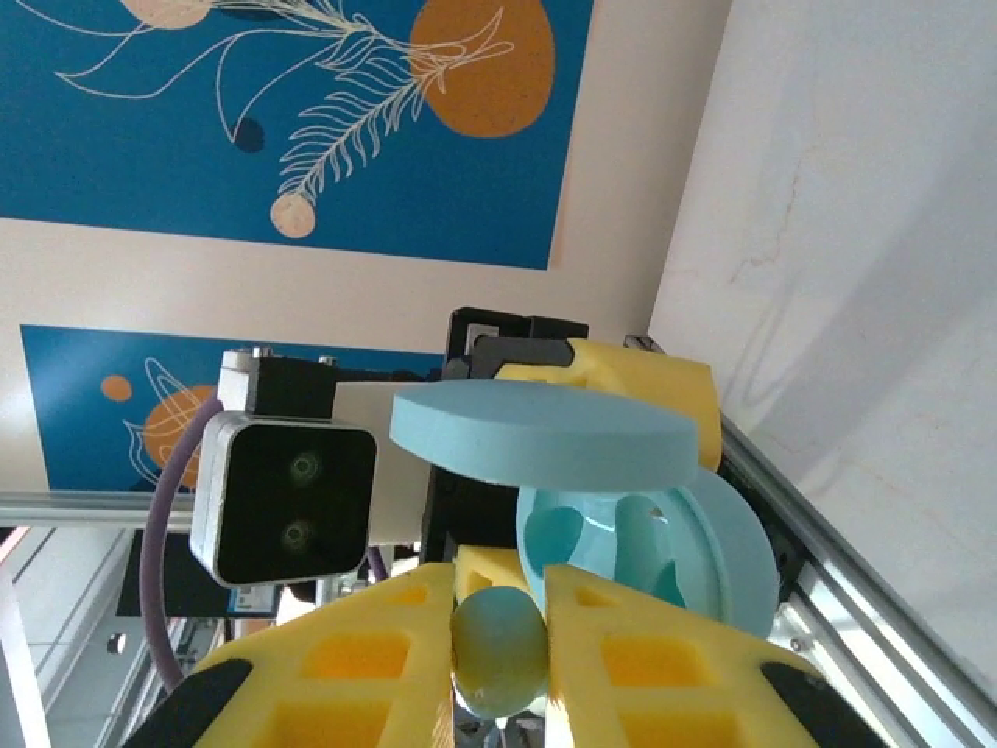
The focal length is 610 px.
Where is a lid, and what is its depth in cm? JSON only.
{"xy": [535, 435], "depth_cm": 7.8}
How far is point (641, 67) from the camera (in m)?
0.678
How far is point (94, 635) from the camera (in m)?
4.618
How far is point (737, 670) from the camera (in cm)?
6.1
